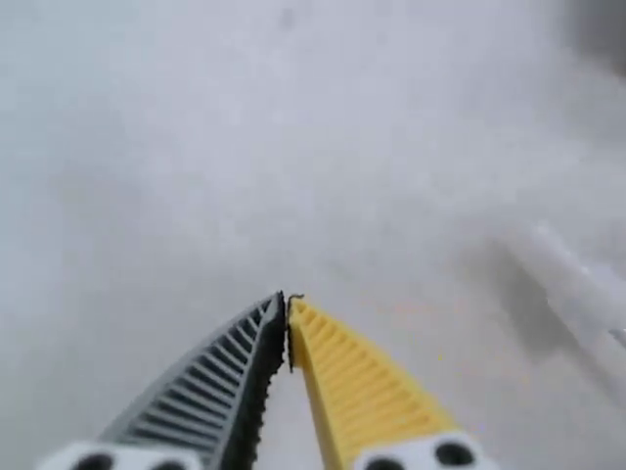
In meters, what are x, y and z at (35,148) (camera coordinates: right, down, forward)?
(-0.123, -0.039, 0.196)

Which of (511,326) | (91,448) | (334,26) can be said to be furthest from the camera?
(334,26)

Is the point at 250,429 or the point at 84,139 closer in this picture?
the point at 250,429

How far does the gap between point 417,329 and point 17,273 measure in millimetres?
158

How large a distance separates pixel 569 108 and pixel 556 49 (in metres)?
0.029

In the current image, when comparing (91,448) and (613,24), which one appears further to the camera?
(613,24)

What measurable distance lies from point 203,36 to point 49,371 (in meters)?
0.157

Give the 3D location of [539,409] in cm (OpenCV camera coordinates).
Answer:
(7.4, 5.6, 14.5)

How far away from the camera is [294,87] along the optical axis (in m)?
0.193

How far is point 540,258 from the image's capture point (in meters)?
0.160

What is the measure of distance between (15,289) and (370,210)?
0.144 meters

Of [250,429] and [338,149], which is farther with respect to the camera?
[338,149]

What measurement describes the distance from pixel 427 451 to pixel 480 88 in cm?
15.5

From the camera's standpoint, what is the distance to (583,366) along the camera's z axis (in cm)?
14.8

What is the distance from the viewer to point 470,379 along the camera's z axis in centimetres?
15.0

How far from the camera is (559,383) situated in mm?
147

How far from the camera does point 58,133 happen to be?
19.7 centimetres

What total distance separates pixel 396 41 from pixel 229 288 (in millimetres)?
129

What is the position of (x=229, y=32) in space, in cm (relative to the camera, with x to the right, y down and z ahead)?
(-3.9, -9.5, 20.6)

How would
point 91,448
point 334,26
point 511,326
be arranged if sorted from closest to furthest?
point 91,448 → point 511,326 → point 334,26

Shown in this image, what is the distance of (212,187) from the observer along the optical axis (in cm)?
18.1

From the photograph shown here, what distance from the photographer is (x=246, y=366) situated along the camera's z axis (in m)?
0.101

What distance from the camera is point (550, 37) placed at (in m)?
0.190
